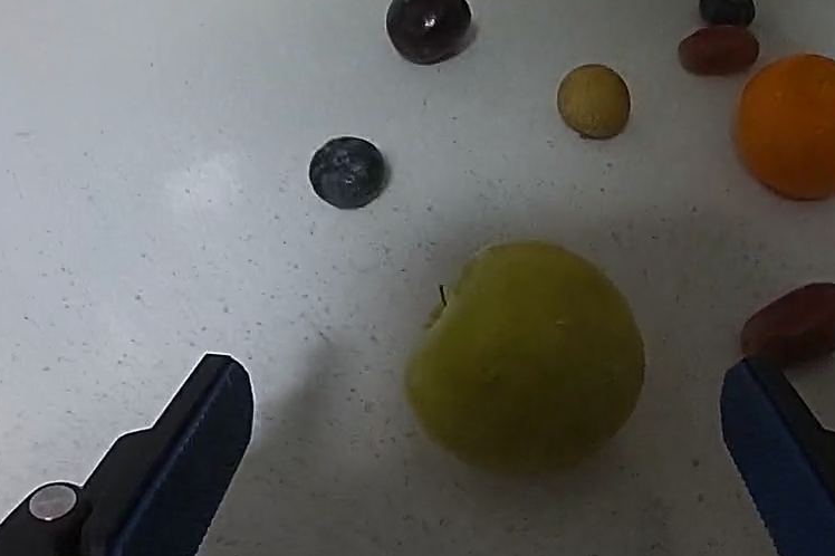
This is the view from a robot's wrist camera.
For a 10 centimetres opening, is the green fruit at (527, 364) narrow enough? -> yes
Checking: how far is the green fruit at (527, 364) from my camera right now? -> Depth: 12 centimetres.
